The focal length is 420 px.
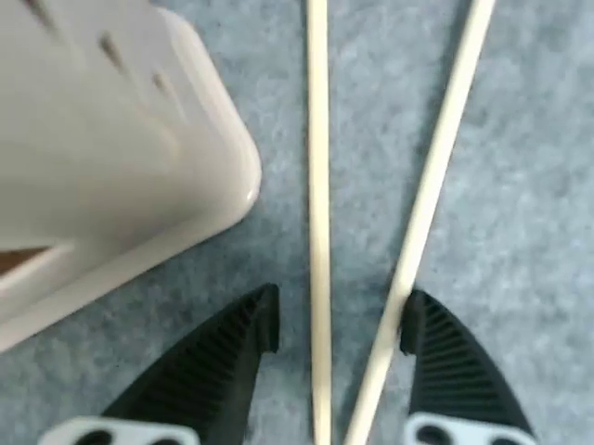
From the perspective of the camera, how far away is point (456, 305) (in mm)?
142

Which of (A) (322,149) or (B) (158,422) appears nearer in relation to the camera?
(B) (158,422)

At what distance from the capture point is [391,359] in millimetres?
145

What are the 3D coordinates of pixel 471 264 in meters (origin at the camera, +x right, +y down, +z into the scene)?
(0.055, 0.014, 0.140)

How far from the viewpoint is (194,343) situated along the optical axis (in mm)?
101

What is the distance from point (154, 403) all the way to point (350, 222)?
0.086m

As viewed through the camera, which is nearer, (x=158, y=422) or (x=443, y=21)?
(x=158, y=422)

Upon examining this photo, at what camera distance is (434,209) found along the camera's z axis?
140 mm

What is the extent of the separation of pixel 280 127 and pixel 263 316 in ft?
0.229

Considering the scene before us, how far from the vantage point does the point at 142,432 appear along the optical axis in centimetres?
7.4

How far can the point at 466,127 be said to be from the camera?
0.456 feet

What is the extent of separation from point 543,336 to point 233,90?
0.136 metres

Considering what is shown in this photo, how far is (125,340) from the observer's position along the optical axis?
0.527 feet

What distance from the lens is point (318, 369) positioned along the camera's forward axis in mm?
146

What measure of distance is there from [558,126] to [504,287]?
0.179 ft

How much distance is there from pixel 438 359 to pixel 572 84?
9.9 centimetres

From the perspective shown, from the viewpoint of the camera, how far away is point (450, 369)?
0.093m

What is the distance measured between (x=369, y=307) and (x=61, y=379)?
0.124m

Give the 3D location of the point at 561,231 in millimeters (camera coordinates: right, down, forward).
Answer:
(81, 3, 134)

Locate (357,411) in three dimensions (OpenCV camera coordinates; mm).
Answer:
(18, 65, 145)
